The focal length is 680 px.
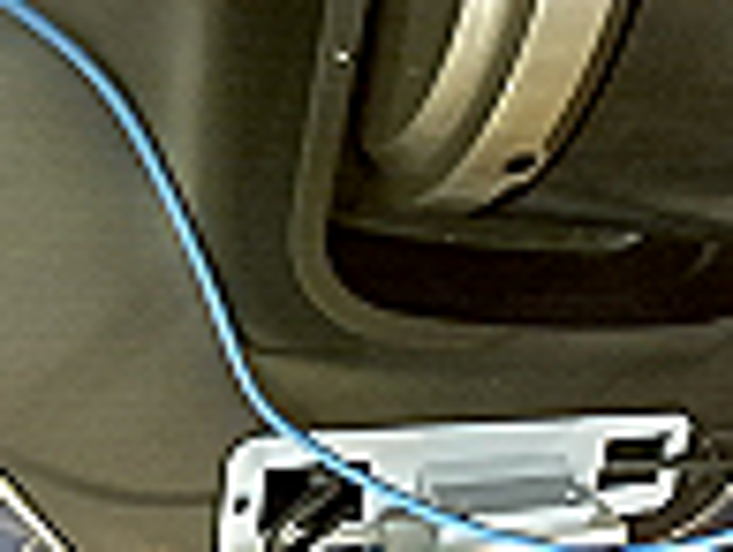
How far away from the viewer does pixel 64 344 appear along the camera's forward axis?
0.21 m

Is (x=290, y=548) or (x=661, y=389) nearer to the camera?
(x=290, y=548)

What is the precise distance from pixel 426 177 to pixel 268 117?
5.6cm

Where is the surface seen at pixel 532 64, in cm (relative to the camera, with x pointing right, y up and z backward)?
(3.3, 4.2, -13.4)

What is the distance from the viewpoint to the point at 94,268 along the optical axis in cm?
20.7

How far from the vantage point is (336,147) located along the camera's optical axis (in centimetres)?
18.7

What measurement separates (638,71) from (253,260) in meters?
0.12

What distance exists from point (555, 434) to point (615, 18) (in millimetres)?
196

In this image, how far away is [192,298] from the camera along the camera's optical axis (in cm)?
21.9

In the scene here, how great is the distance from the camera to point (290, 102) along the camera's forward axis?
19.2cm

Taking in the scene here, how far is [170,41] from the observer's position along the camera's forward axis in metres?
0.20

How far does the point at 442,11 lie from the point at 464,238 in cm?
14.2

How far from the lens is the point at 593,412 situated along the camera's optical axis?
0.949 feet

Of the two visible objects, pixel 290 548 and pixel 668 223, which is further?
pixel 290 548

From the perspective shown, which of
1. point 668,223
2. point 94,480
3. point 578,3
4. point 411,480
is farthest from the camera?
point 411,480

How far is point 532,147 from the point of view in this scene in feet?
0.48

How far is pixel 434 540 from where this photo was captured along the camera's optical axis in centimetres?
24.8

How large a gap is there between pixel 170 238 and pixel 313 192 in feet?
0.16

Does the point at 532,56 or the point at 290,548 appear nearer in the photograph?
the point at 532,56

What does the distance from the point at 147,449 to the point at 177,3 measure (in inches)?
5.38

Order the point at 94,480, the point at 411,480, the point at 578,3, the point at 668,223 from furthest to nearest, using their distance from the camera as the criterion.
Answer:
1. the point at 411,480
2. the point at 94,480
3. the point at 668,223
4. the point at 578,3

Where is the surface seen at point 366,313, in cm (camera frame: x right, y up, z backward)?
(0.0, -1.2, -21.1)

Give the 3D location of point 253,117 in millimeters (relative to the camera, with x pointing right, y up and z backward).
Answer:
(-31, 44, -198)
